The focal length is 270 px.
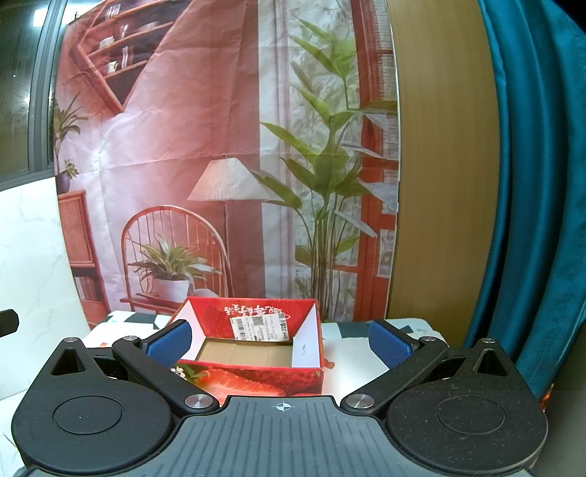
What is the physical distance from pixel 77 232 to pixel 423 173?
1.200 meters

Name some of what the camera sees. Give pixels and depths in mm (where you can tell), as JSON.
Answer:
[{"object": "big printed backdrop", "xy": [205, 146], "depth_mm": 720}, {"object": "blue curtain", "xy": [531, 183]}]

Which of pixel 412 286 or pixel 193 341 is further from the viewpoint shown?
pixel 412 286

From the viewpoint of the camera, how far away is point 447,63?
0.480 metres

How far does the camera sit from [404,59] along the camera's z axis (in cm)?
55.9

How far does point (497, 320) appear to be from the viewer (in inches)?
16.43

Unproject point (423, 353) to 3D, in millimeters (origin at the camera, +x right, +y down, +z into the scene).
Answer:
(47, 32, 77)

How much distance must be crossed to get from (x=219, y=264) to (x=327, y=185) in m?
0.404

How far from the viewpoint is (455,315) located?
2.191 feet

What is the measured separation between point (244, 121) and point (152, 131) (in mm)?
296

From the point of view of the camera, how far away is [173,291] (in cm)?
89.4

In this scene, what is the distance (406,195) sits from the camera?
69.5cm

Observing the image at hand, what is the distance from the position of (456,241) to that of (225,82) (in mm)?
772

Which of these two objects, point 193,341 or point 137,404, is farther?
point 193,341

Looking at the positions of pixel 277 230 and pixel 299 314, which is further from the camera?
pixel 277 230

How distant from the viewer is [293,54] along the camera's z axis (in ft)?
1.997

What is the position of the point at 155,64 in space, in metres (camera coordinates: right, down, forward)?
(-0.390, -0.601, 0.632)

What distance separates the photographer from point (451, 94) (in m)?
0.510
